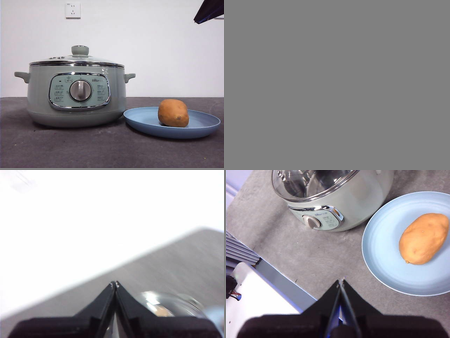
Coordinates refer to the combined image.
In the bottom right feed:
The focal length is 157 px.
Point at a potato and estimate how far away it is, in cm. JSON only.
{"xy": [423, 238], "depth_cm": 24.4}
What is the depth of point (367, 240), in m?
0.334
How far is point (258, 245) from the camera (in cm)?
50.9
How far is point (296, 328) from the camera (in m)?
0.052
